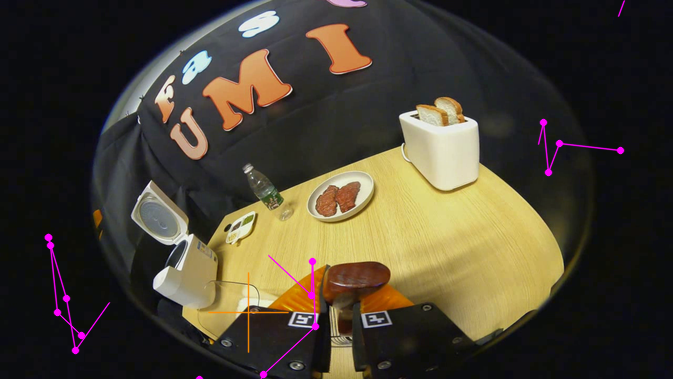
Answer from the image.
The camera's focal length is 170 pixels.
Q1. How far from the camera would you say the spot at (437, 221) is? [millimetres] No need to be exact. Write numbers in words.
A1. Two hundred seventy-two millimetres

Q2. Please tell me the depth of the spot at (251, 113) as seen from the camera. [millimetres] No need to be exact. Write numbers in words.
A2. Five hundred forty-seven millimetres

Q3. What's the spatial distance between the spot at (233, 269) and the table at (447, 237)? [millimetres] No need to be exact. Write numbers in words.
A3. Five hundred seventy-nine millimetres

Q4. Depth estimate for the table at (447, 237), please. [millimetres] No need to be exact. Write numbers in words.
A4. Two hundred thirty-seven millimetres

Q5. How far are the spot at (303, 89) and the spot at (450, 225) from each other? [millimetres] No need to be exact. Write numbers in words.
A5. Six hundred thirty-four millimetres

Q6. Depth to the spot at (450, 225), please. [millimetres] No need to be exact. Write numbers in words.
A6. Two hundred fifty millimetres

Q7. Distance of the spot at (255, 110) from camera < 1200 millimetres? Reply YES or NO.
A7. YES

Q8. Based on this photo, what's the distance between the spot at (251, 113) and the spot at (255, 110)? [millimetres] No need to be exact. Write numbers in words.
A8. Twenty-four millimetres

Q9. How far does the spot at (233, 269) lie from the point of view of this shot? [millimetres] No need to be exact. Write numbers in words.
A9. Four hundred thirteen millimetres

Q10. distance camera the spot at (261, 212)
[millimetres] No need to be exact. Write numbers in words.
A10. Six hundred fifty-three millimetres

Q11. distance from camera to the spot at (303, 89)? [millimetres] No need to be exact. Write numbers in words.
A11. Four hundred ninety-one millimetres

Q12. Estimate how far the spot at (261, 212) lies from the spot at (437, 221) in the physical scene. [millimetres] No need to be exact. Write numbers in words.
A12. Six hundred thirty-two millimetres

